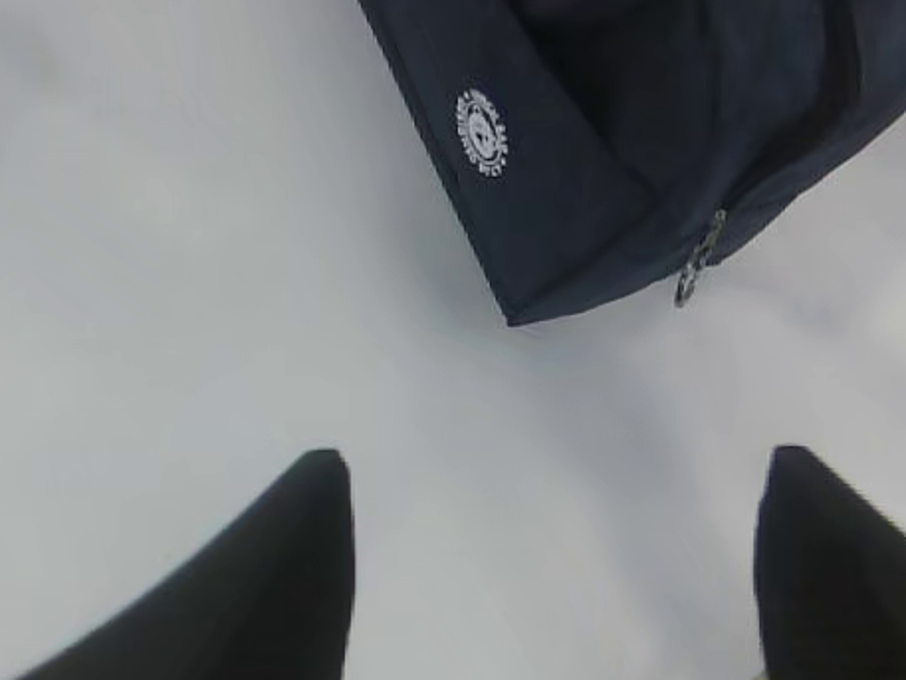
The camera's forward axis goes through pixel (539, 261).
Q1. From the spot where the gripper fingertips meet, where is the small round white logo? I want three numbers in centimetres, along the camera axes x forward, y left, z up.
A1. 24.8, 2.5, 8.3

